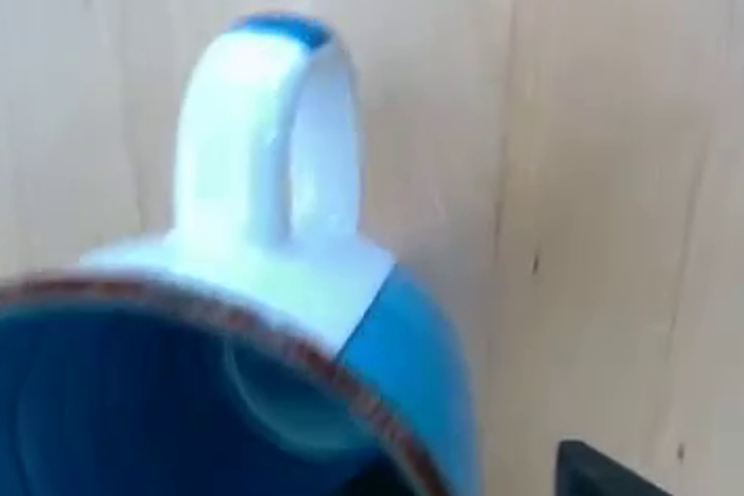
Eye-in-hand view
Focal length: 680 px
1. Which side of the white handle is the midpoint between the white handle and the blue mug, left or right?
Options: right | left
left
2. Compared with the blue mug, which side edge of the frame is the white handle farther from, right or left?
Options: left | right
left
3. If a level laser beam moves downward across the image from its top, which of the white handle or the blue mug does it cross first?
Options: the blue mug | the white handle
the white handle
